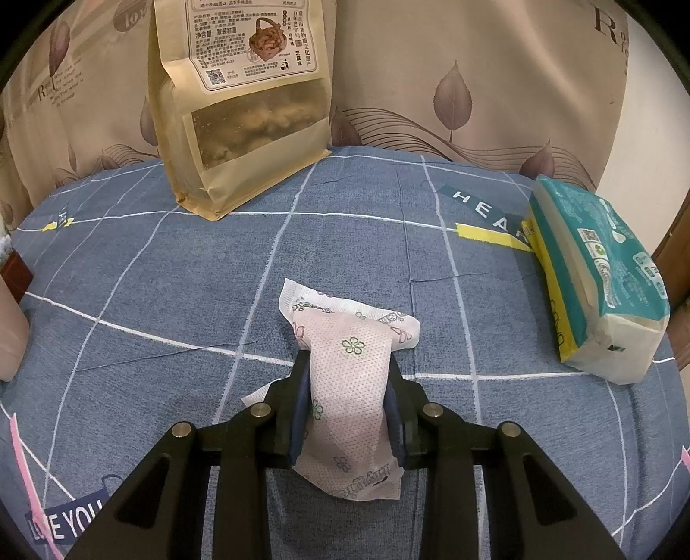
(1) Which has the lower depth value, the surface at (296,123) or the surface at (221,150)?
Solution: The surface at (221,150) sits closer.
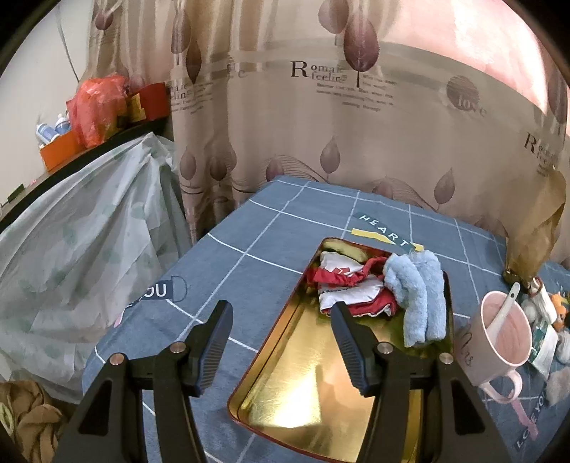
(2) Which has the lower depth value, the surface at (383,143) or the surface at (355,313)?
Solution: The surface at (355,313) sits closer.
